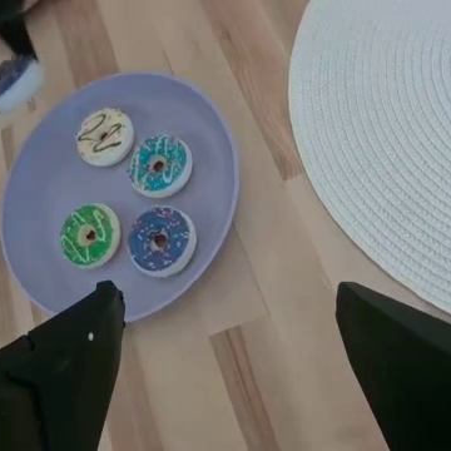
Would shoving the purple plate located at column 57, row 183 leftward bring it closer to the middle of the picture?
Answer:
No.
Which vertical rule-of-thirds line is the white woven plate located at column 440, row 85 nearer to: left or right?
Answer:
Right.
If this photo were rotated 180 degrees, would the white woven plate located at column 440, row 85 end up right of centre?
Answer:
No.
